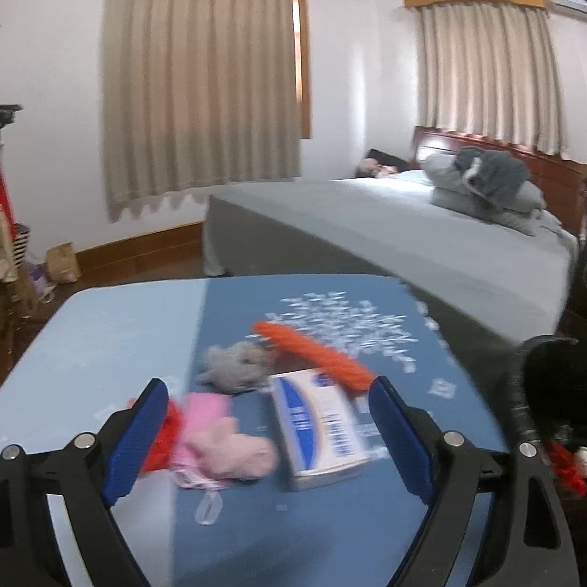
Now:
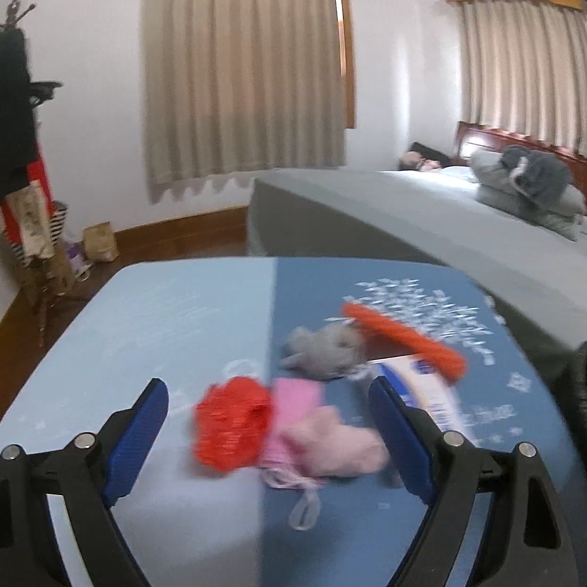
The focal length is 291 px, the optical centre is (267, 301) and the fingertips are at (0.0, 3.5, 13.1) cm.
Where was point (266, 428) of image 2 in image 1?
[173, 436]
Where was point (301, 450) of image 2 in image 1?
[201, 455]
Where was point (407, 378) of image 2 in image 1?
[305, 390]
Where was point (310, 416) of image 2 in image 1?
[210, 426]
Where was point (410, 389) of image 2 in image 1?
[306, 401]
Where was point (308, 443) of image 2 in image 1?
[206, 449]
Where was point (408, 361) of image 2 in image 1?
[309, 374]
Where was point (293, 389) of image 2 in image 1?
[202, 402]
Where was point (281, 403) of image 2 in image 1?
[190, 415]
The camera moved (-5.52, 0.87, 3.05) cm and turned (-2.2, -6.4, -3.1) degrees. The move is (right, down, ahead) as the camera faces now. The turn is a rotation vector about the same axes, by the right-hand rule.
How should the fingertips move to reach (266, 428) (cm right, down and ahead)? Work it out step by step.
Same point in image 1: (173, 436)
Lens distortion: too large to triangulate
Depth by eye: about 18.0 cm
Right of the camera: about -0.1 cm
Down from the camera: about 8.4 cm
Offset = (right, down, depth) - fingertips = (-0.1, 8.4, 18.0) - (0.0, 3.5, 13.1) = (-0.1, 4.9, 4.9) cm
Would closing now pinch that exact spot? no
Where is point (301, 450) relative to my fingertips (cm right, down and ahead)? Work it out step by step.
Same point in image 1: (201, 455)
Lens distortion: too large to triangulate
Depth by eye: about 16.8 cm
Right of the camera: about 2.2 cm
Down from the camera: about 9.5 cm
Offset = (right, down, depth) - fingertips = (2.2, 9.5, 16.8) - (0.0, 3.5, 13.1) = (2.2, 6.0, 3.7) cm
Would closing now pinch that exact spot? no
